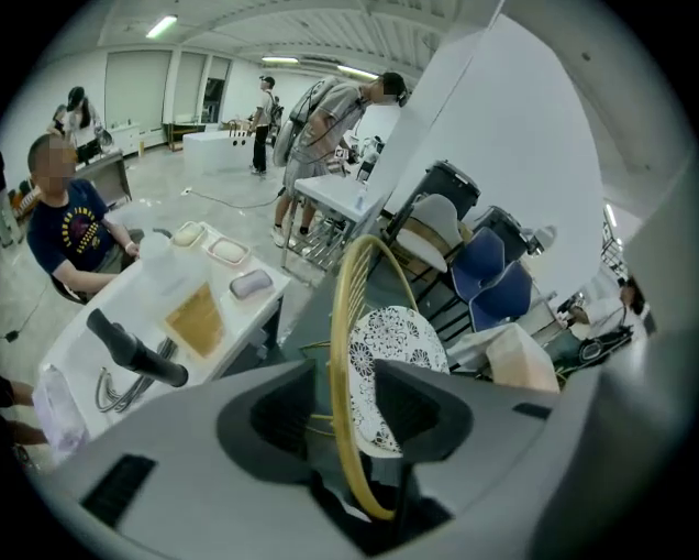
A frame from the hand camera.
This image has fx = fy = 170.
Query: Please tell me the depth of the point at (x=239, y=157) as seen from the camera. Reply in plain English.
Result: From the viewpoint of this photo, the point at (x=239, y=157) is 2.15 m away.
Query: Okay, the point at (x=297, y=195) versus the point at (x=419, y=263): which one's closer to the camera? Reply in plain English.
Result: Weighing the point at (x=297, y=195) against the point at (x=419, y=263) for camera distance, the nearer is the point at (x=297, y=195).
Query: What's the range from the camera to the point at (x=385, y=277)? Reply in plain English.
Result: The photo places the point at (x=385, y=277) at a depth of 1.44 m.
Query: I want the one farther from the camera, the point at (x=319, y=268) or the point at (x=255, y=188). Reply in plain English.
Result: Of the point at (x=319, y=268) and the point at (x=255, y=188), the one with the larger depth is the point at (x=255, y=188).
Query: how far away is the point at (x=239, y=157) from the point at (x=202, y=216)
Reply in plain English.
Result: A straight line from the point at (x=202, y=216) to the point at (x=239, y=157) would be 1.71 m long.
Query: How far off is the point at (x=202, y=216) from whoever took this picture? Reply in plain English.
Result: The z-distance from the camera to the point at (x=202, y=216) is 1.33 m.
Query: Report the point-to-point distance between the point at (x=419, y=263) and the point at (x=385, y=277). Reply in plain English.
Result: In the real scene, the point at (x=419, y=263) and the point at (x=385, y=277) are separated by 0.44 m, point to point.
